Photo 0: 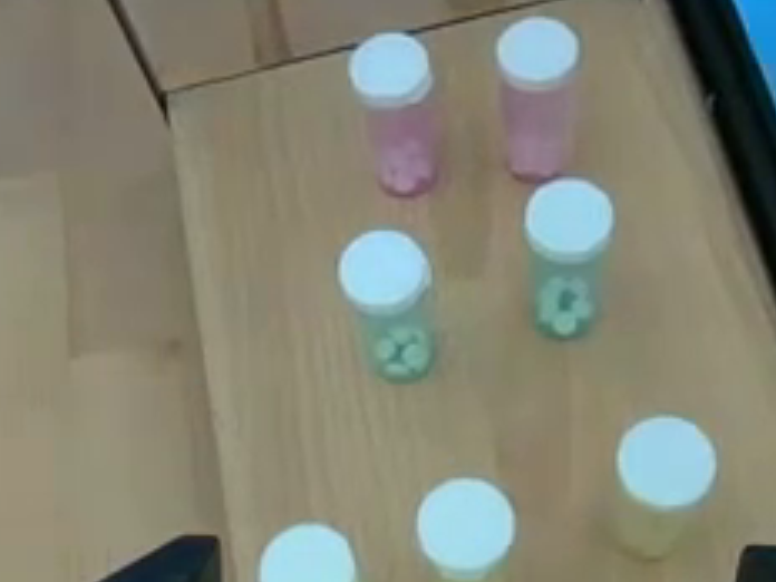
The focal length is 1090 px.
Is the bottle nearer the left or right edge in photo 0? Right
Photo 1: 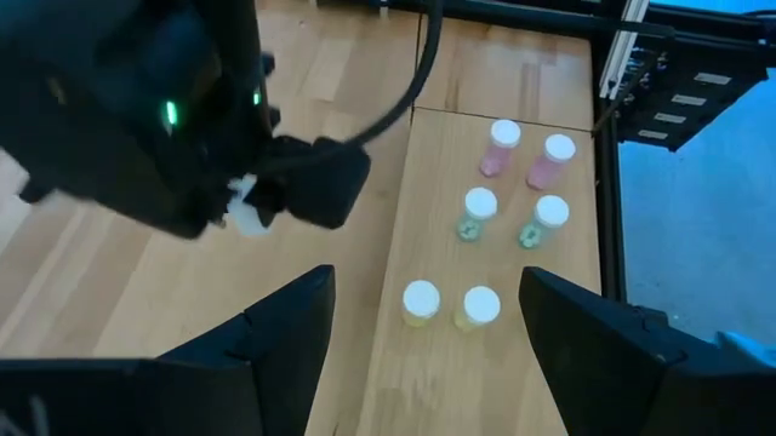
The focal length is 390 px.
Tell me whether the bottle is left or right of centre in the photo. Right
